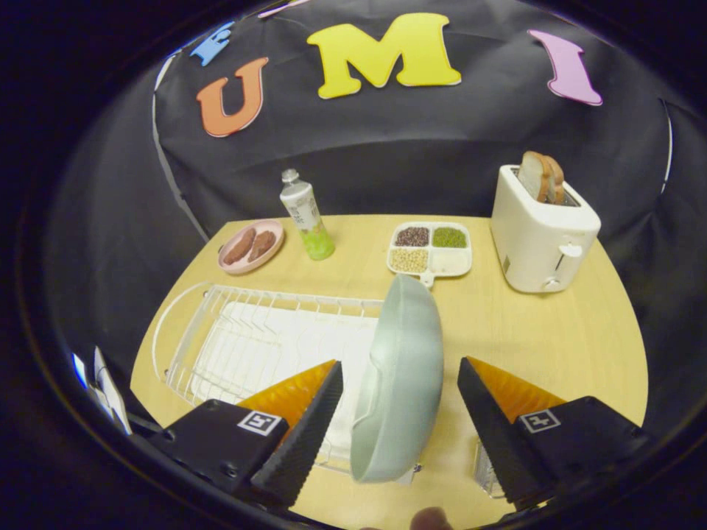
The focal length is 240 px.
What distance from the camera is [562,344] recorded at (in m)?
0.240

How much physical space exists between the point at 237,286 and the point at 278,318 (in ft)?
0.543

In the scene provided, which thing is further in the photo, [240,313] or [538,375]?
[240,313]

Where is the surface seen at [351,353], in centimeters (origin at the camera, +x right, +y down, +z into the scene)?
(-0.8, 14.8, 32.7)

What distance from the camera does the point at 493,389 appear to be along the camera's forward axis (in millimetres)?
86

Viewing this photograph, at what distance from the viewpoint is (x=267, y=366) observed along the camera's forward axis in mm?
332

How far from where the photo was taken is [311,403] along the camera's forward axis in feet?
0.302

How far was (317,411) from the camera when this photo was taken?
0.294 feet

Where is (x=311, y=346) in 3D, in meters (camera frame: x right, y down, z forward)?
(-0.070, 0.143, 0.348)

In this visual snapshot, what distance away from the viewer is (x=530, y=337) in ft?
0.894

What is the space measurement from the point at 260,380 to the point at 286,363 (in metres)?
0.060

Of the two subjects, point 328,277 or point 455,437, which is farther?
point 328,277

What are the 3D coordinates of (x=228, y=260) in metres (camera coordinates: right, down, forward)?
(-0.322, -0.015, 0.543)

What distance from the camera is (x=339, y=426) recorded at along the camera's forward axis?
24.2 cm

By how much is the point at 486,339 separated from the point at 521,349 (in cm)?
6.1

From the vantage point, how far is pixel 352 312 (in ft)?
1.244

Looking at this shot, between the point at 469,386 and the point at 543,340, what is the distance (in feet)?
0.904

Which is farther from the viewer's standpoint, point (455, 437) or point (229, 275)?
point (229, 275)

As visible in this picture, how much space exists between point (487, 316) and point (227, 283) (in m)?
0.549

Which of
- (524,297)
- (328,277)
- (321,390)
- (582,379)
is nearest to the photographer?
(321,390)

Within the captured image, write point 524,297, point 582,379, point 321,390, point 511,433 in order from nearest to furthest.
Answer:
point 511,433
point 321,390
point 582,379
point 524,297

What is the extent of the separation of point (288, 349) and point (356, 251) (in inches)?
10.67

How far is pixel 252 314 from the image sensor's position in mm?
415
